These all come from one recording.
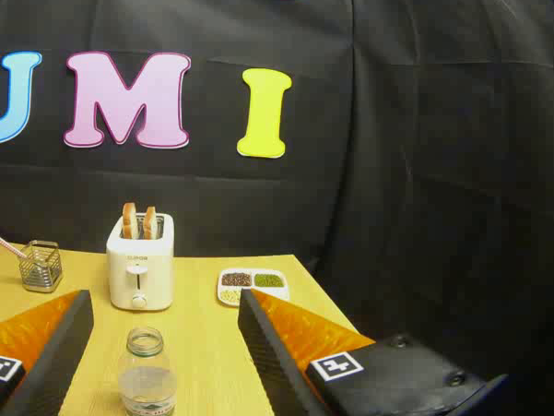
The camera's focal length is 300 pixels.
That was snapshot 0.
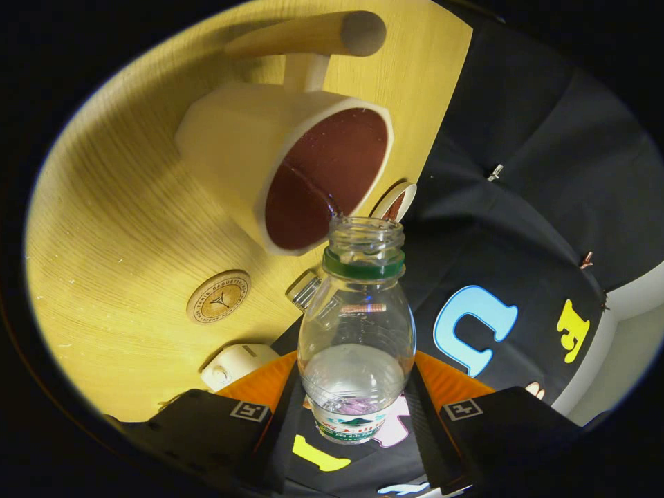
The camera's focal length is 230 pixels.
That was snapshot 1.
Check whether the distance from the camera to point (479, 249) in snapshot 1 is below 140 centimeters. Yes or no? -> Yes.
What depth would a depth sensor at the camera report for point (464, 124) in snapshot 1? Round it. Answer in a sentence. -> The depth is 71 centimeters.
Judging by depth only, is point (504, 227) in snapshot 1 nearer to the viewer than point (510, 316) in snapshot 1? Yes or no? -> No.
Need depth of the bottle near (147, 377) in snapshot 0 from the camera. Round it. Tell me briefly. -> About 20 centimeters.
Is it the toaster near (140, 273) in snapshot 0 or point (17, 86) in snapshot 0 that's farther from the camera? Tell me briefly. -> Probably point (17, 86) in snapshot 0.
